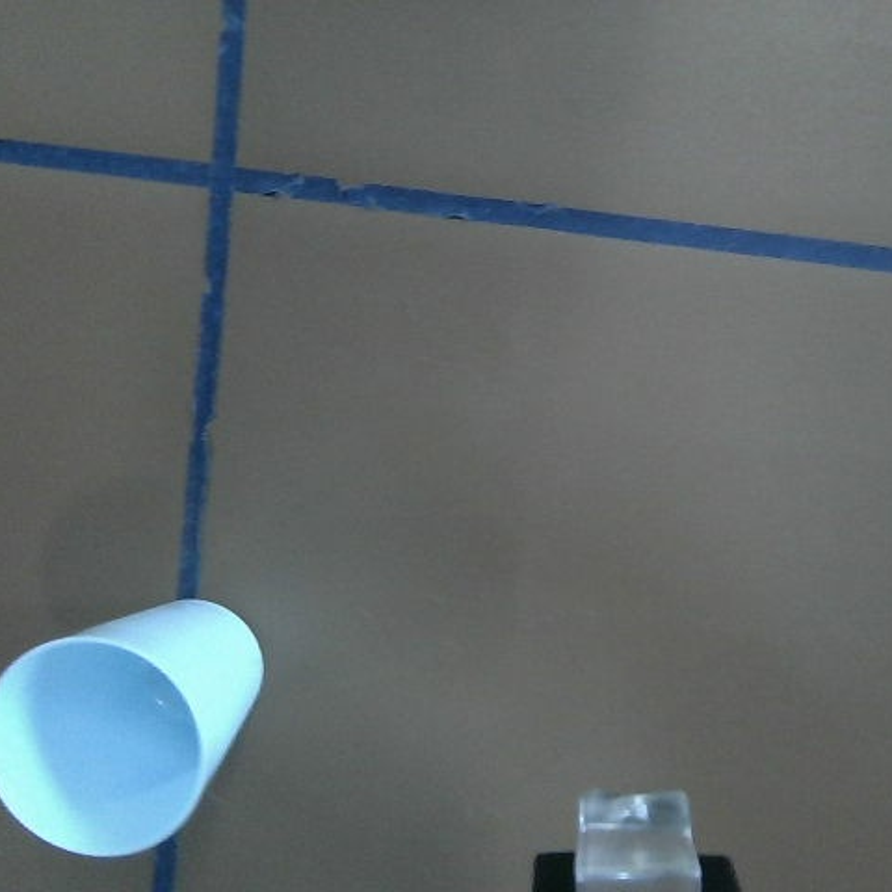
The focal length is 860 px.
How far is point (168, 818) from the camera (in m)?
0.296
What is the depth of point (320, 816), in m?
0.374
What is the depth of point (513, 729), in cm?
36.7
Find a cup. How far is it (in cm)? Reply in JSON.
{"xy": [114, 723], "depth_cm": 34.5}
